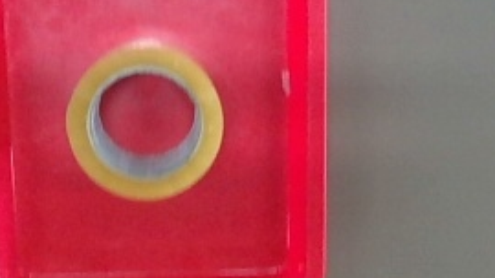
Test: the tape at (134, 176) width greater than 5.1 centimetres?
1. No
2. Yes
2
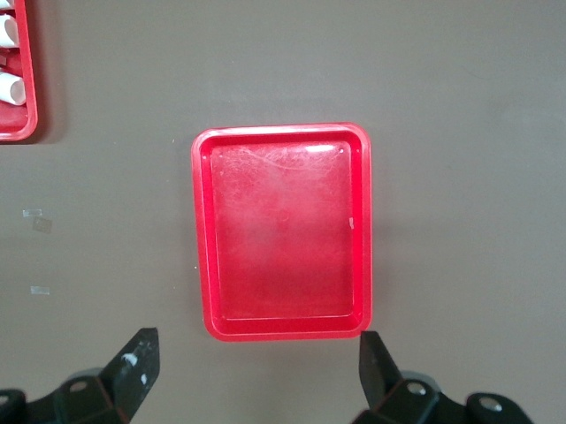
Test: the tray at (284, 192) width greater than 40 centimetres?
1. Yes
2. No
2
